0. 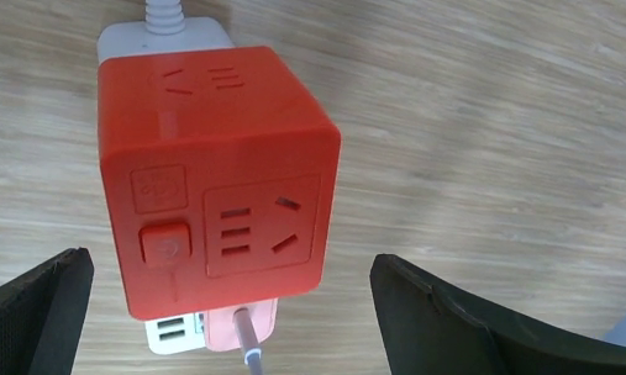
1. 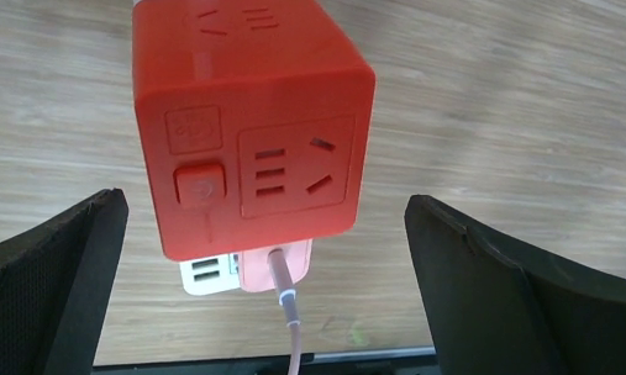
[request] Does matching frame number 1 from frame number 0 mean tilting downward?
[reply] yes
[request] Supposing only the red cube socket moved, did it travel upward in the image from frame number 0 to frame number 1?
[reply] yes
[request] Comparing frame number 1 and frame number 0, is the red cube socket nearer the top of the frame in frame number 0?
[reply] no
